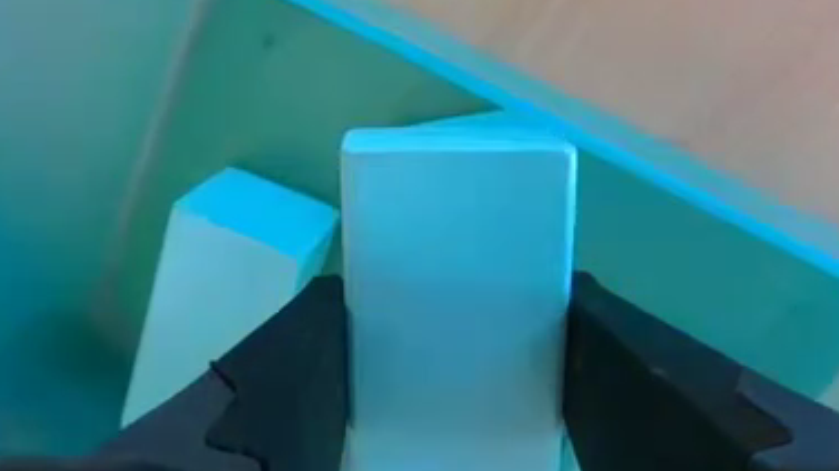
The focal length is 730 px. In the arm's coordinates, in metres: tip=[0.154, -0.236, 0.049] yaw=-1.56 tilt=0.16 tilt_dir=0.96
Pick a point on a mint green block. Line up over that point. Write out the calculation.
Mint green block: at (460, 224)
Going straight down, the gripper lands at: (441, 311)
Error right in the picture ≈ 0.002 m
Error up in the picture ≈ 0.019 m
Picture right, in the arm's axes = (cos(yaw), sin(yaw)) = (cos(-1.56), sin(-1.56)) = (0.011, -1.000)
Picture up, in the arm's axes = (-sin(yaw), cos(yaw)) = (1.000, 0.011)
Move = error right * picture right + error up * picture up = 0.002 * (0.011, -1.000) + 0.019 * (1.000, 0.011) = (0.019, -0.002) m
New position = tip + move = (0.154, -0.236) + (0.019, -0.002) = (0.173, -0.238) m
Distance to move = sqrt(0.019^2 + (-0.002)^2) = 0.019 m
Already lined up (within 0.02 m)? 0.019 < 0.02, so yes
